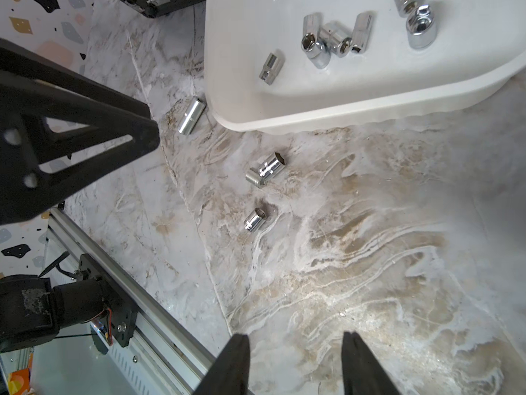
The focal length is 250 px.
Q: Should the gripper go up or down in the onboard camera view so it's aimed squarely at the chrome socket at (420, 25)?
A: Up
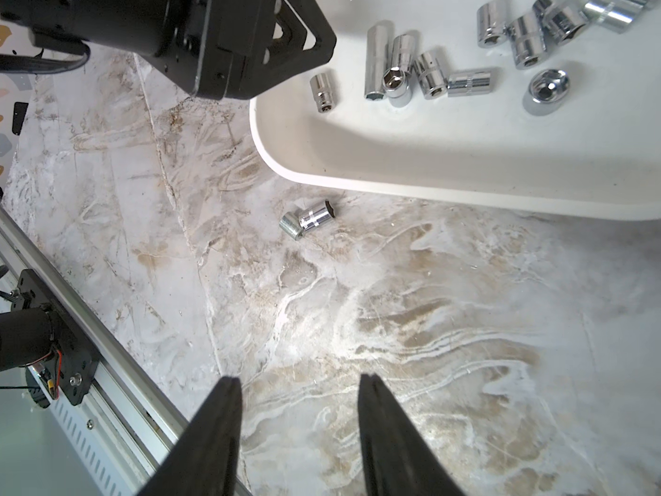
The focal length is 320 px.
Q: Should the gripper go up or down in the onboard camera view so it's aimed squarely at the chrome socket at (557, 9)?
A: Up
